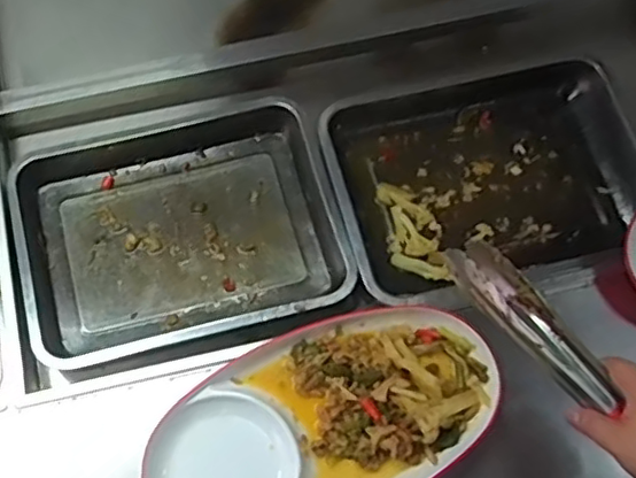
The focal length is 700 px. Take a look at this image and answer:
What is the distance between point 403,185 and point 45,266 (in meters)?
0.427

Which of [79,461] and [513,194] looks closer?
[79,461]

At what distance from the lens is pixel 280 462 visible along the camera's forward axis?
635 mm

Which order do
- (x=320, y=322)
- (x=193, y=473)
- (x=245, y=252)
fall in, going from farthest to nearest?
(x=245, y=252), (x=320, y=322), (x=193, y=473)

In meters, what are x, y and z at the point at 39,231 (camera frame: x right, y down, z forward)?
(-0.322, -0.009, 0.778)

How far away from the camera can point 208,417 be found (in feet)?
2.092

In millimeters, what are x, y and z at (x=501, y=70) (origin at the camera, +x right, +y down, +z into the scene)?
(223, -207, 920)

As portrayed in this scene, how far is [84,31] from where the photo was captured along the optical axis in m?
1.012

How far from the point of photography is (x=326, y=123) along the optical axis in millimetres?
825

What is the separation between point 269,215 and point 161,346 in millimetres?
212

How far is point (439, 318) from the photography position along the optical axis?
702mm

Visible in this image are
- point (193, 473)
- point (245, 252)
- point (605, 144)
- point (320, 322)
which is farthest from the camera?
point (605, 144)

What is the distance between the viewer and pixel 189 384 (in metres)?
0.678

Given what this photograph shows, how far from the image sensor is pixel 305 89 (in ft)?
2.856

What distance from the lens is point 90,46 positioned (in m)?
1.016

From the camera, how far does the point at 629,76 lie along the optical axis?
1.132 m

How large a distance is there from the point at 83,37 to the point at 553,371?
788mm

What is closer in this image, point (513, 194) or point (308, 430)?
point (308, 430)

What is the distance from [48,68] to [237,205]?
0.405m

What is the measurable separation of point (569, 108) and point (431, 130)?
0.169 metres

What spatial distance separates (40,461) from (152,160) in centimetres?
37.2

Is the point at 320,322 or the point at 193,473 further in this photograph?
the point at 320,322

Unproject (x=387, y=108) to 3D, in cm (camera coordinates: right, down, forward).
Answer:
(8.1, -15.6, 87.5)
